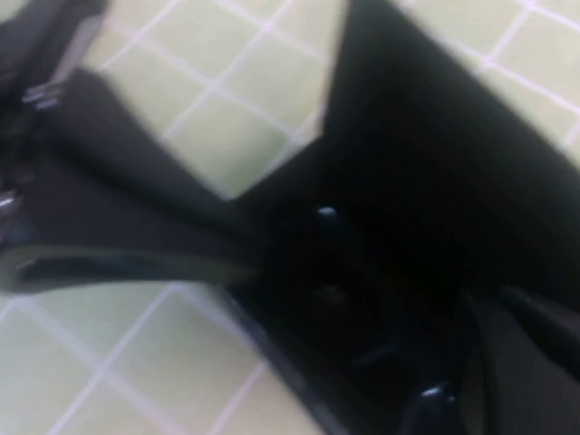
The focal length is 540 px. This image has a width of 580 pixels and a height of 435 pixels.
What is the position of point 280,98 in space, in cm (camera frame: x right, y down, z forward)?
(-0.1, -5.6, 24.2)

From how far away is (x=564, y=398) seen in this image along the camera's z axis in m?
0.073

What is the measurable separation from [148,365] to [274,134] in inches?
4.23

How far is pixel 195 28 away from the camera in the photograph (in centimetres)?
25.8

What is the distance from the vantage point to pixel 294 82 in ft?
0.804

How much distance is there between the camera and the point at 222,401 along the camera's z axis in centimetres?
19.7

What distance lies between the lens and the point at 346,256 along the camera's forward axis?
19.9 centimetres

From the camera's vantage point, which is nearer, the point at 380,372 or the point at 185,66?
the point at 380,372

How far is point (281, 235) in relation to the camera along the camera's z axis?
0.649ft

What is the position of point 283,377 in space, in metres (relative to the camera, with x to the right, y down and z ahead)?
(0.000, 0.056, 0.199)

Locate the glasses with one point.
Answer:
[335,300]

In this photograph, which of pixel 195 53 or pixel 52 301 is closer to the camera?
pixel 52 301

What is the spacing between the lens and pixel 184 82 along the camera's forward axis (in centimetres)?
24.7

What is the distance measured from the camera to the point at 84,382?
20.1cm

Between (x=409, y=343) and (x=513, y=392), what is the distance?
113mm

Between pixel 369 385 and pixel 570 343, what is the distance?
10.2 cm

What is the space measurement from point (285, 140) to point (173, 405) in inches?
4.53

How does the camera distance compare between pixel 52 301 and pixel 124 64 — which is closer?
pixel 52 301
